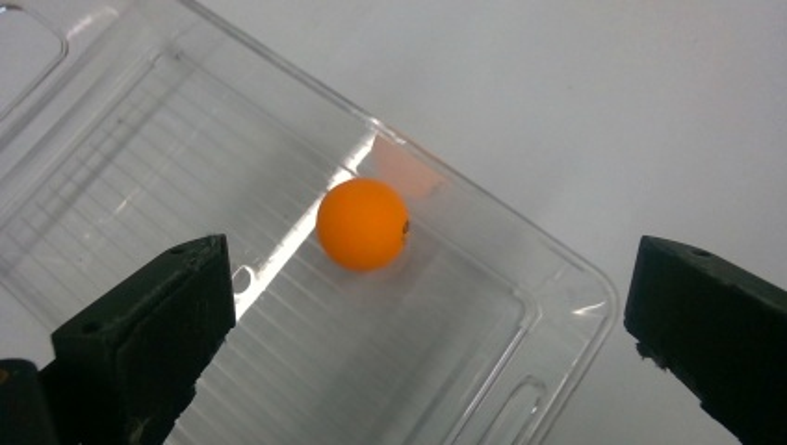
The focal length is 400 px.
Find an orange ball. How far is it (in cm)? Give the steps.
Pixel: (361, 223)
Opposite edges: (362, 178), (362, 271)
Size in the image = 271 - 178 = 93 px
Real size ≈ 3.9 cm
Depth = focal length * real size / size in the image = 400 * 3.9 / 93 = 16.8 cm
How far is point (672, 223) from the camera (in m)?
0.197
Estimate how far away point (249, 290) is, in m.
0.203
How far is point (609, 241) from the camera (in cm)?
19.7
